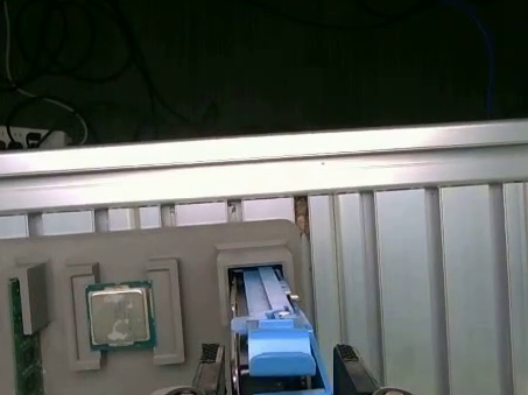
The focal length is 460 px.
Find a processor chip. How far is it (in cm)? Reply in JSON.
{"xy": [121, 315], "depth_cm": 25.5}
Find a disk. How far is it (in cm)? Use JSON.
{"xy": [282, 382], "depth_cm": 12.4}
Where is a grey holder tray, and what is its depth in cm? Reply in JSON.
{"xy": [184, 251], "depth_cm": 26.7}
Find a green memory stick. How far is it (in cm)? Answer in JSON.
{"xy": [26, 355], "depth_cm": 24.9}
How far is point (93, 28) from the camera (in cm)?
110.7
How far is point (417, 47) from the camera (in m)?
1.124
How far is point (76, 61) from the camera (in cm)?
110.8
